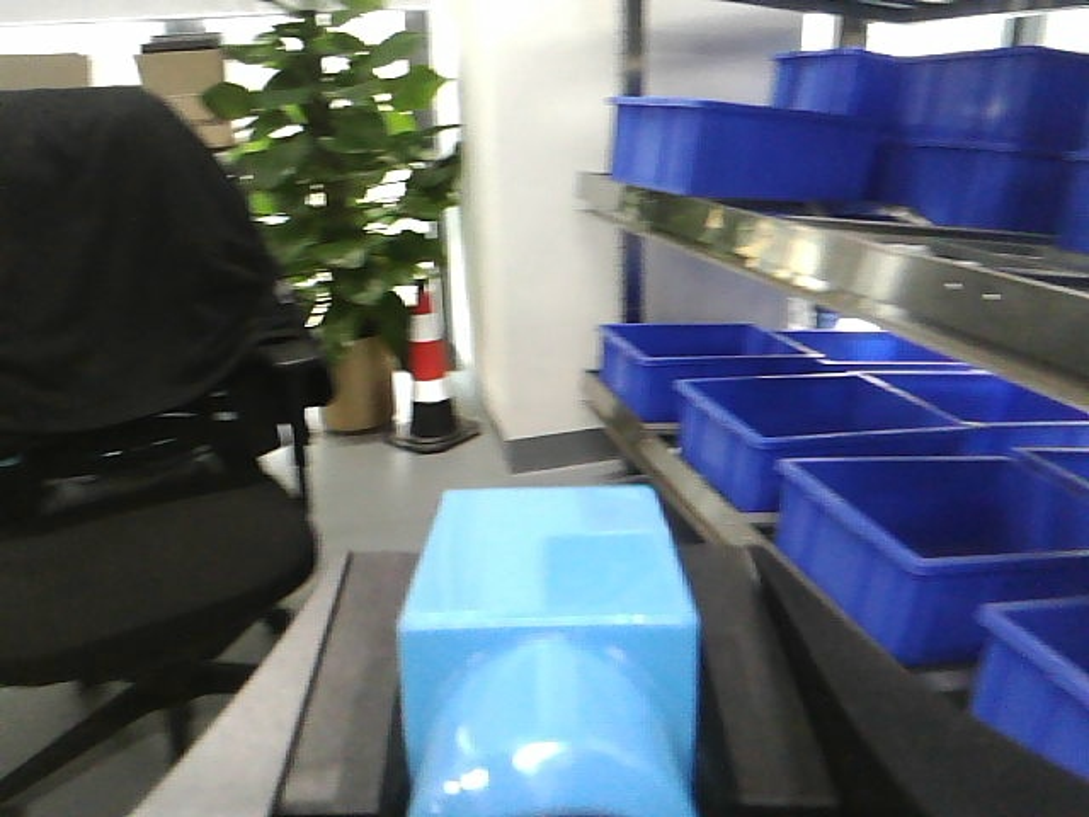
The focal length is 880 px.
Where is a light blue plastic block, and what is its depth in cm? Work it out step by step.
Position in the image: (550, 622)
Edge pixels: (400, 651), (698, 651)
Size in pixels = 698 - 400 = 298 px
Real size ≈ 2.9 cm
Distance = focal length · real size / size in pixels = 880 · 2.9 / 298 = 8.6 cm
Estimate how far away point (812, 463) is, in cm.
140.6
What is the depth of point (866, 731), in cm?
7.6
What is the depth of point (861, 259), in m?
1.147
